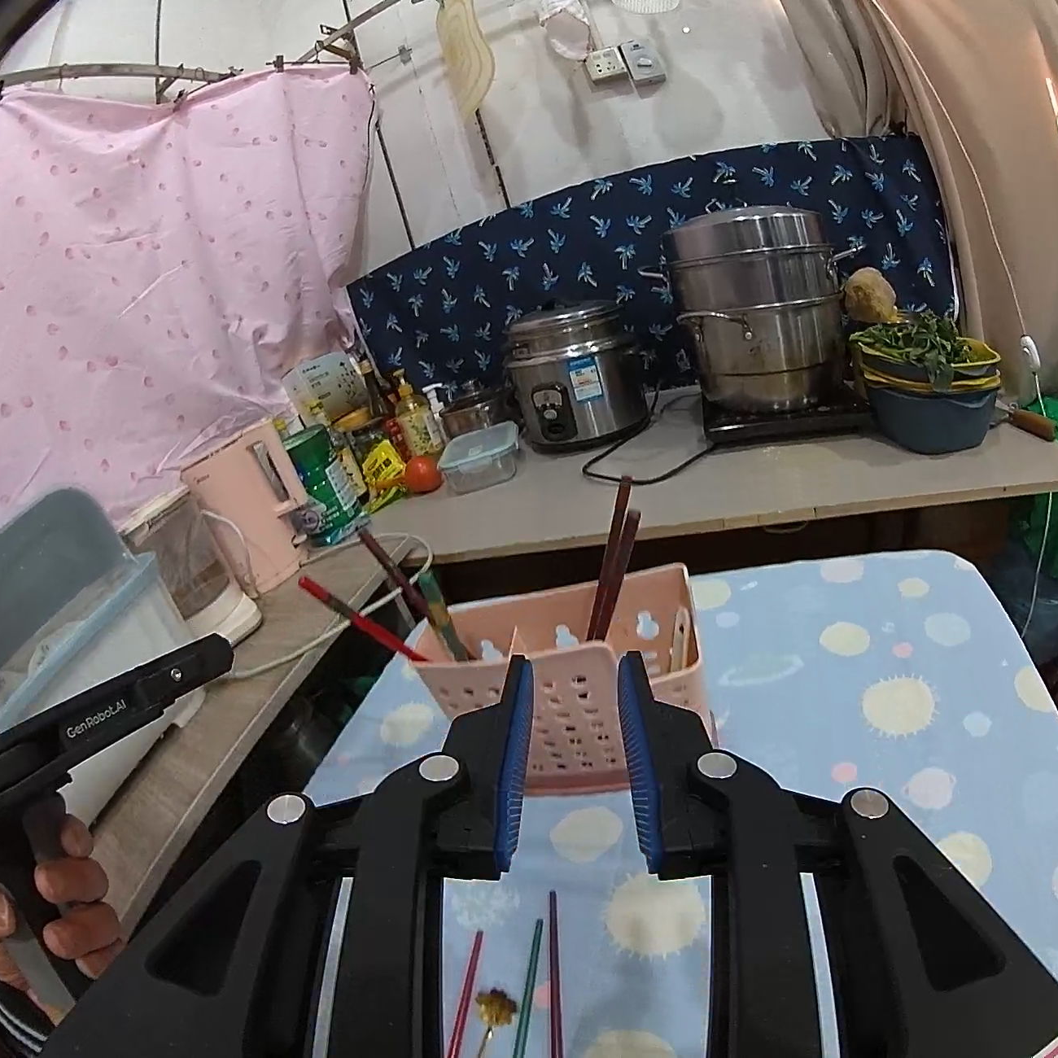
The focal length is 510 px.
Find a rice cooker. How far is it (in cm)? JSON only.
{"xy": [572, 365], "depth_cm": 83.8}
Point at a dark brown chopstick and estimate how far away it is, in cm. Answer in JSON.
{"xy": [609, 585], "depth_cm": 27.1}
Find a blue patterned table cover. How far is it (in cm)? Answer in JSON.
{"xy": [889, 674], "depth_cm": 35.2}
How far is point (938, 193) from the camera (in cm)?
64.4
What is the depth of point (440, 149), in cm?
96.6
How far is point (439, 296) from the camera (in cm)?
109.8
